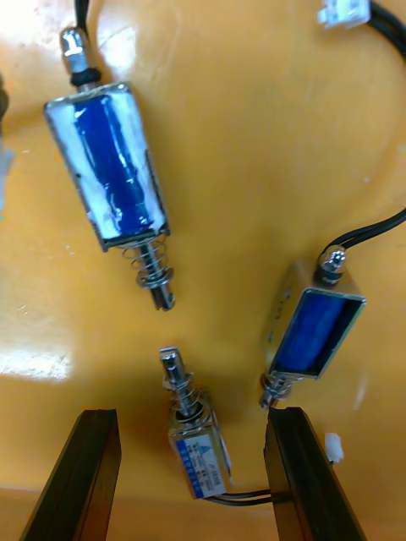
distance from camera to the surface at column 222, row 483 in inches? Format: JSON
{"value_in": 4.0}
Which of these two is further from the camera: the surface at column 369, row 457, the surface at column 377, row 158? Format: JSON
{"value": "surface at column 369, row 457"}
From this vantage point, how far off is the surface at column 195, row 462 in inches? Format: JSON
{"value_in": 3.8}
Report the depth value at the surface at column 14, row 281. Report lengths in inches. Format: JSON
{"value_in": 3.4}
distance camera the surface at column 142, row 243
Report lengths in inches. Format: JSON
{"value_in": 2.8}
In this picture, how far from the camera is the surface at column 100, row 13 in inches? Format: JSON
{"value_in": 2.5}
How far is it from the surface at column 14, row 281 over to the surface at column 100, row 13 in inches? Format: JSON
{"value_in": 2.5}
